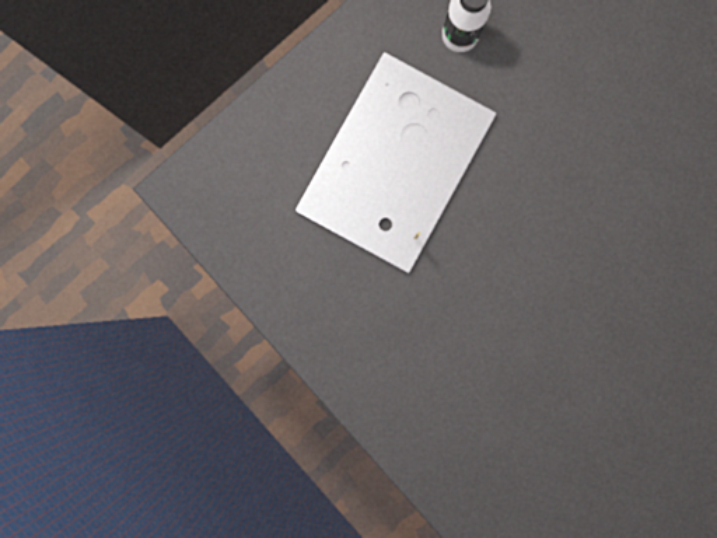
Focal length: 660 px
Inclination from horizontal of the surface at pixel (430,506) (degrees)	0
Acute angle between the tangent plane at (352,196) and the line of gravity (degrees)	90
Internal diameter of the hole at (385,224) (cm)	1.7
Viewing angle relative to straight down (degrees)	3
